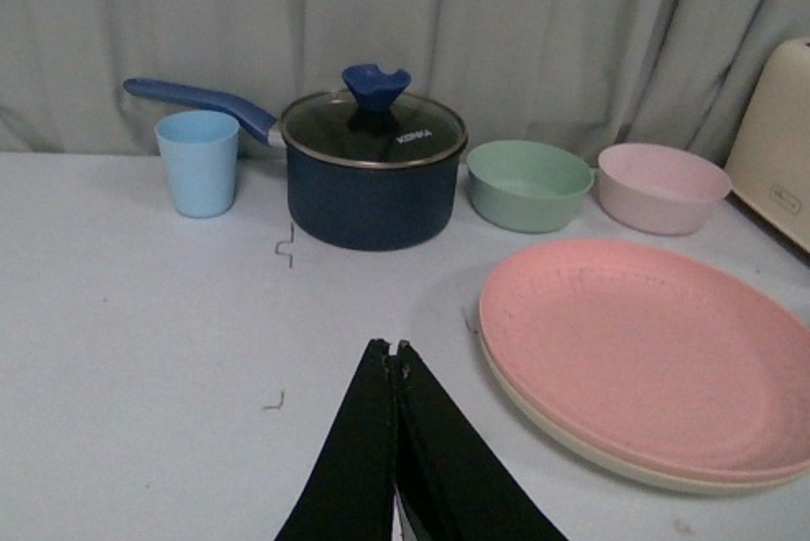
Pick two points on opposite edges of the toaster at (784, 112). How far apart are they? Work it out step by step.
Physical span ≈ 18.0 cm
Edge pixels: (784, 43), (784, 234)
Span in pixels = 234 - 43 = 191 px
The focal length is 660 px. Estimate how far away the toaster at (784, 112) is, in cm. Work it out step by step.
Distance from the camera = focal length × physical span / span in pixels = 660 × 18.0 / 191 = 62.2 cm
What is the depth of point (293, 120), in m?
0.597
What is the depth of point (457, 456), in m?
0.074
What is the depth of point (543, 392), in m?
0.428
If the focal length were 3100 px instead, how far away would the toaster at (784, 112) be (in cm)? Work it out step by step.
Distance from the camera = focal length × physical span / span in pixels = 3100 × 18.0 / 191 = 292.1 cm
